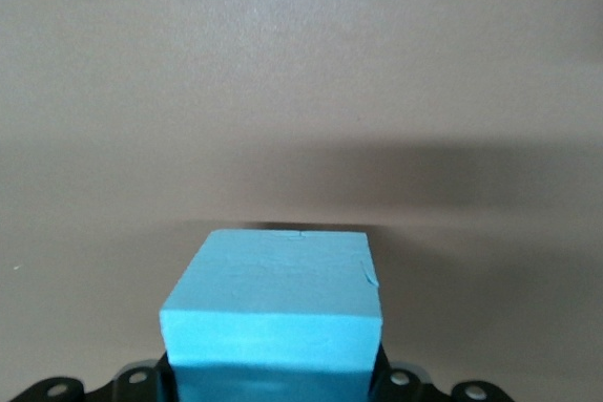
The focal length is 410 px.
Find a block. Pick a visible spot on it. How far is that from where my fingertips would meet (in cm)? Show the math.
Where the fingertips would meet: at (283, 339), depth ~ 16.4 cm
Block: at (271, 318), depth ~ 10.9 cm
Forward = object depth - fingertip depth = 10.9 - 16.4 = -5.5 cm
Right of the fingertips ~ 0.0 cm
Down from the fingertips ~ -2.6 cm
Total distance = sqrt(forward**2 + right**2 + down**2) = sqrt((-5.5)**2 + 0.0**2 + (-2.6)**2) = 6.1 cm
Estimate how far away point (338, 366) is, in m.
0.114
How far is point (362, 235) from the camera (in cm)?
16.1
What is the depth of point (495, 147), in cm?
18.0
